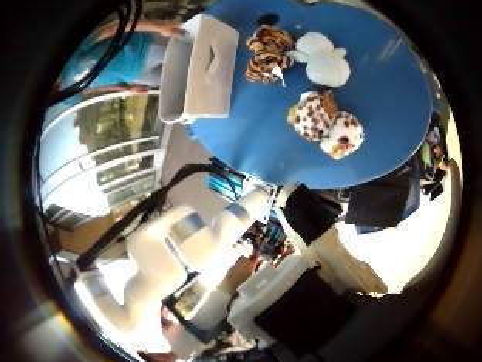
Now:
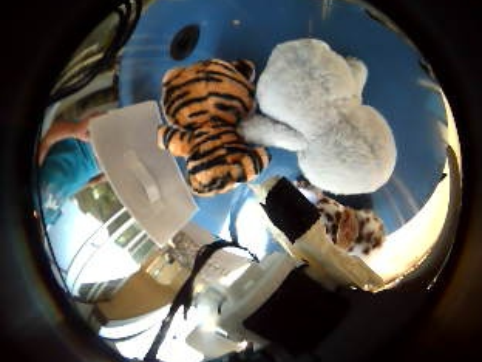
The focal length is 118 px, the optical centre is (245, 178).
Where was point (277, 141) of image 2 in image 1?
[298, 56]
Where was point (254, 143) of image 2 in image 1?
[288, 57]
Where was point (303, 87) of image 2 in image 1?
[310, 41]
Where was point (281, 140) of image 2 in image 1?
[300, 56]
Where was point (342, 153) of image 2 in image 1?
[320, 58]
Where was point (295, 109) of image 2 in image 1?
[307, 46]
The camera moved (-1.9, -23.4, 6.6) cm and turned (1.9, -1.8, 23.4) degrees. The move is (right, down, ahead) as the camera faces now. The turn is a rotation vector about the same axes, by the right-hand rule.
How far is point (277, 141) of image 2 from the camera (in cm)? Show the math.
Same point in image 1: (298, 56)
Lens distortion: too large to triangulate
Estimated depth ~ 9.3 cm
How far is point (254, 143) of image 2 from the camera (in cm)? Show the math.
Same point in image 1: (288, 57)
Lens distortion: too large to triangulate
Estimated depth ~ 10.7 cm
